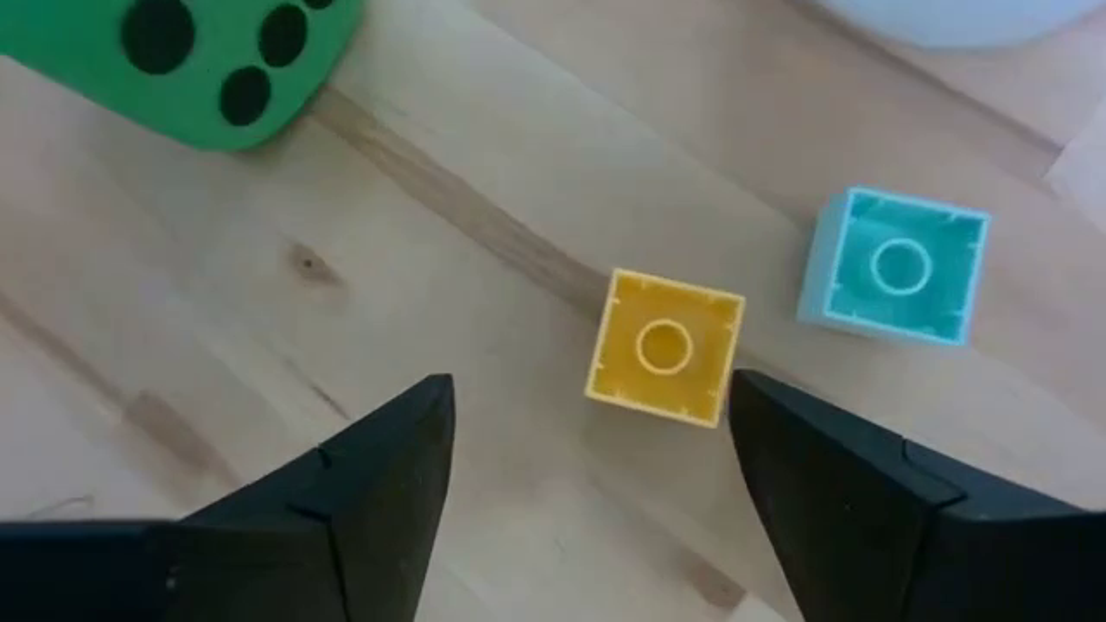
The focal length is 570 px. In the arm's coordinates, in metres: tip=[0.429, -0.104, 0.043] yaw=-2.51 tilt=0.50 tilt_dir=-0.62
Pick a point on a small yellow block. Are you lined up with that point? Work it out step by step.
Small yellow block: at (666, 346)
Spot straight below the gripper: (612, 398)
Offset right in the image ≈ 0.012 m
Offset up in the image ≈ 0.012 m
Image right, in the arm's axes = (cos(yaw), sin(yaw)) = (cos(-2.51), sin(-2.51)) = (-0.807, -0.590)
Image up, in the arm's axes = (-sin(yaw), cos(yaw)) = (0.590, -0.807)
Move = offset right × image right + offset up × image up = 0.012 × (-0.807, -0.590) + 0.012 × (0.590, -0.807) = (-0.003, -0.017) m
Target = tip + move = (0.429, -0.104) + (-0.003, -0.017) = (0.426, -0.121) m
Distance to move = √((-0.003)² + (-0.017)²) = 0.017 m
Lined up (within 0.02 m)? 0.017 < 0.02, so yes
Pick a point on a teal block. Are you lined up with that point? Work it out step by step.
Teal block: at (896, 265)
Spot straight below the gripper: (612, 398)
Offset right in the image ≈ 0.067 m
Offset up in the image ≈ 0.031 m
Image right, in the arm's axes = (cos(yaw), sin(yaw)) = (cos(-2.51), sin(-2.51)) = (-0.807, -0.590)
Image up, in the arm's axes = (-sin(yaw), cos(yaw)) = (0.590, -0.807)
Move = offset right × image right + offset up × image up = 0.067 × (-0.807, -0.590) + 0.031 × (0.590, -0.807) = (-0.036, -0.065) m
Target = tip + move = (0.429, -0.104) + (-0.036, -0.065) = (0.393, -0.169) m
Distance to move = √((-0.036)² + (-0.065)²) = 0.074 m
Lined up (within 0.02 m)? 0.074 ≥ 0.02, so no
